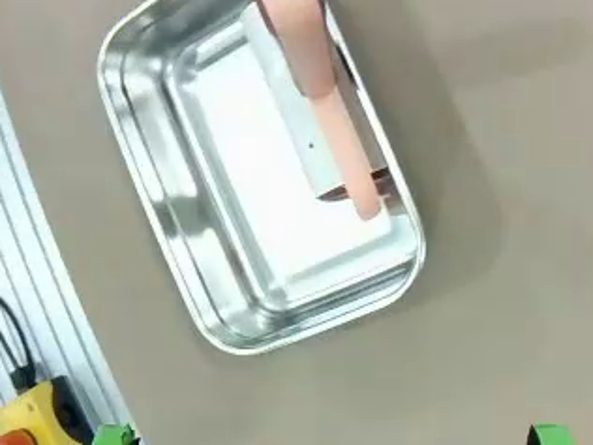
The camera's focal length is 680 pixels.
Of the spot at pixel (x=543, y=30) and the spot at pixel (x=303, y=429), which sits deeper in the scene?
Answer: The spot at pixel (x=303, y=429)
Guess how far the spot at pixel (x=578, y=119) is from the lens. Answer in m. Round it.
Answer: 0.31 meters
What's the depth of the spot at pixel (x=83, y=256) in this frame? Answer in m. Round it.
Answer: 0.43 meters
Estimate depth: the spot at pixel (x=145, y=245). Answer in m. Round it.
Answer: 0.41 meters
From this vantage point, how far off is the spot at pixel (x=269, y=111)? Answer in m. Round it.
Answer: 0.37 meters
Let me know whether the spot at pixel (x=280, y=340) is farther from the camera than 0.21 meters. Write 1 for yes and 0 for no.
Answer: 1
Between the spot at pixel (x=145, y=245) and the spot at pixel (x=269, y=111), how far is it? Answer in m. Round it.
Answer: 0.12 meters
